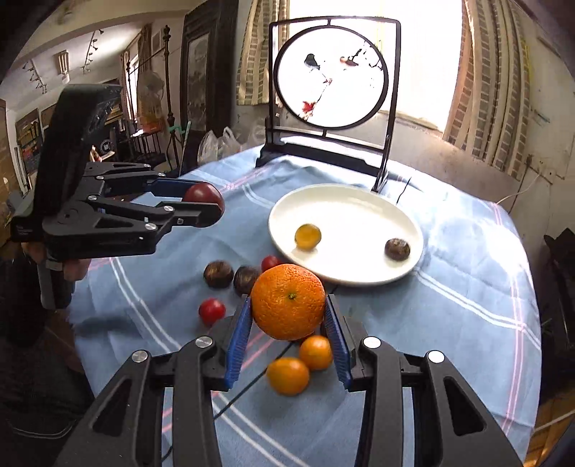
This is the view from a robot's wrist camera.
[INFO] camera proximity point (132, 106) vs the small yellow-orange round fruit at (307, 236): The small yellow-orange round fruit at (307, 236).
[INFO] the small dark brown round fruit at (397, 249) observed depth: 0.31 meters.
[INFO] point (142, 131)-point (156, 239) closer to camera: Point (156, 239).
